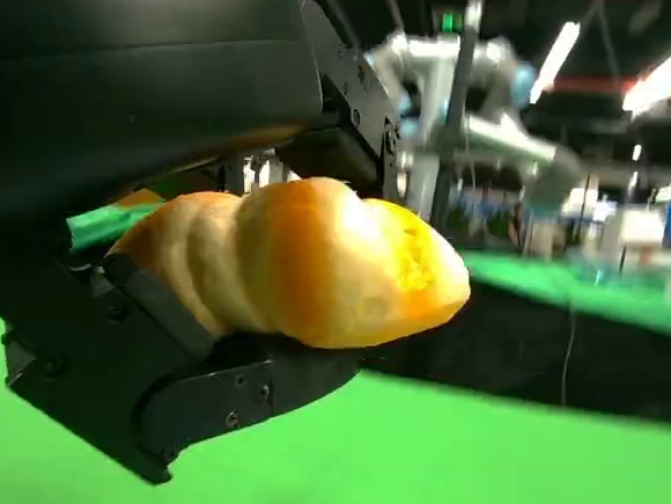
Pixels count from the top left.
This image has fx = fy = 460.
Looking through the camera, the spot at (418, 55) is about 1.33 meters away.
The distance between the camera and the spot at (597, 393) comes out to 0.66 meters.
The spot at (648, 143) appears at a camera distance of 4.72 meters.
